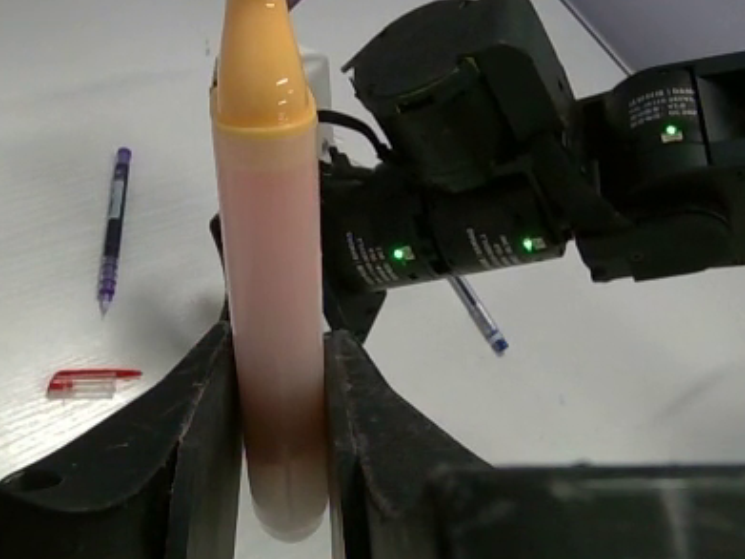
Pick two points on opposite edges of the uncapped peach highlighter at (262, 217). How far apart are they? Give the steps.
Actual size ≈ 1.4 cm
Endpoints: (221, 221), (318, 213)
Apparent size = √((318 − 221)² + (221 − 213)²) = 97 px
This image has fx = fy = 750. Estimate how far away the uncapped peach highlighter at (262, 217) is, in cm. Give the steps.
Distance = focal length × actual size / apparent size = 750 × 1.4 / 97 = 10.8 cm
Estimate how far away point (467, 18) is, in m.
0.278
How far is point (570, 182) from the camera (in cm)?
29.0
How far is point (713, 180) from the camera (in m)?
0.274
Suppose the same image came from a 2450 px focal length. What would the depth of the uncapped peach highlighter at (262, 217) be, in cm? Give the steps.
Distance = focal length × actual size / apparent size = 2450 × 1.4 / 97 = 35.4 cm
